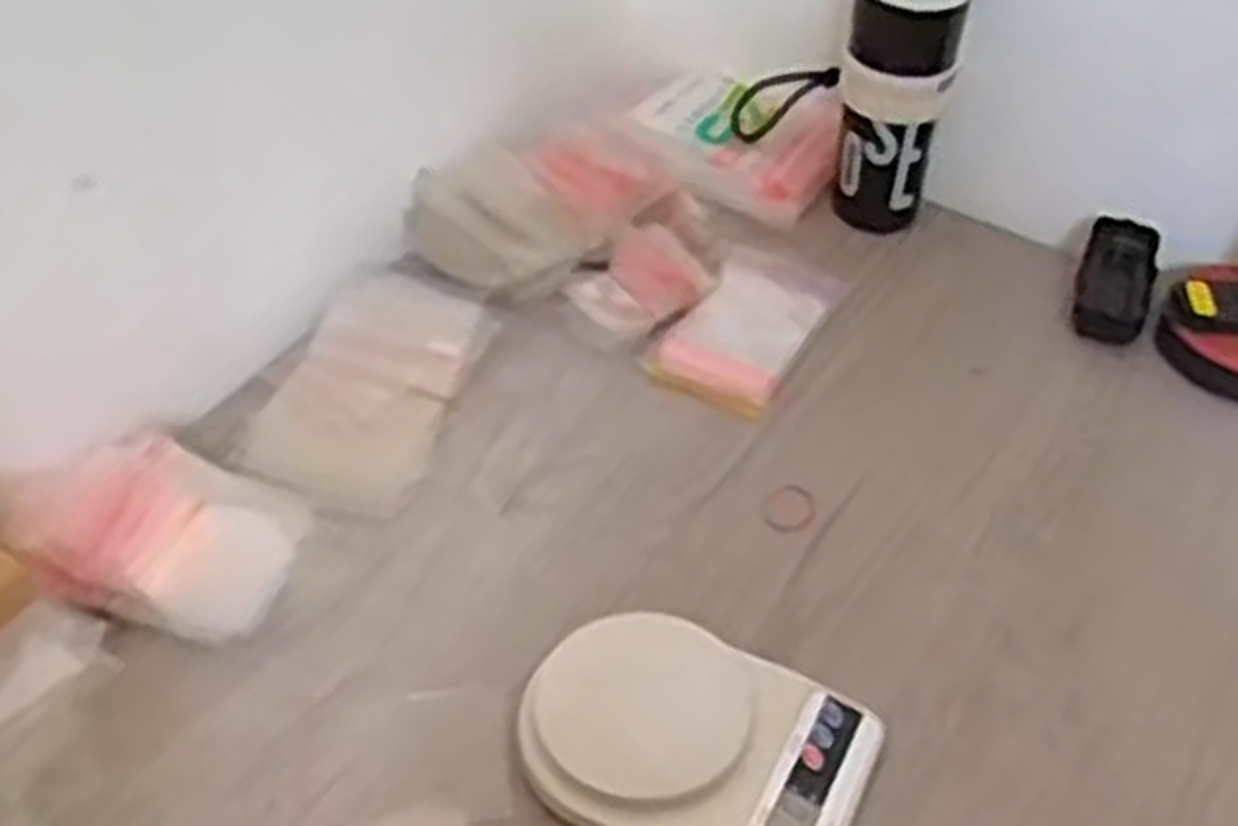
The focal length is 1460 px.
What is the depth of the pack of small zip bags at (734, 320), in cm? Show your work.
Endpoints: (791, 259), (696, 396)
True span ≈ 11.9 cm
Apparent span = √((791 - 696)² + (396 - 259)²) = 167 px
Depth = focal length × true span / apparent span = 1460 × 11.9 / 167 = 104.0 cm
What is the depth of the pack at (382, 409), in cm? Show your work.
Endpoints: (423, 280), (313, 503)
True span ≈ 16.2 cm
Apparent span = √((423 - 313)² + (503 - 280)²) = 249 px
Depth = focal length × true span / apparent span = 1460 × 16.2 / 249 = 95.0 cm
